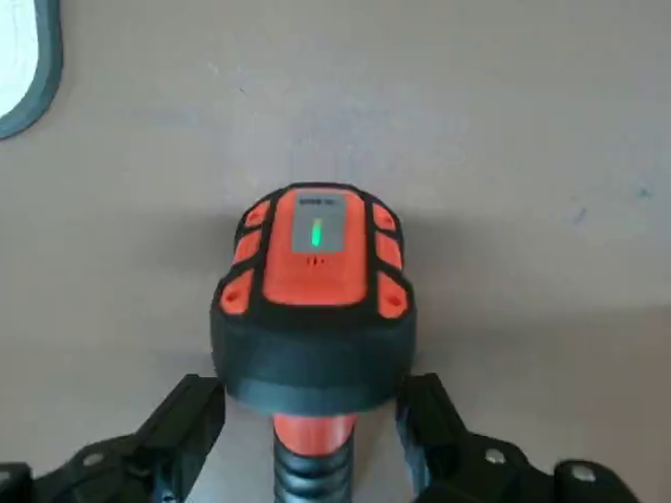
how about the barcode scanner near (314, 304), is it farther than 8cm from the camera
True or false?
=> true
Depth reading at pixel (143, 91)?
=> about 19.4cm
Quick one: depth of pixel (167, 162)?
=> about 20.0cm
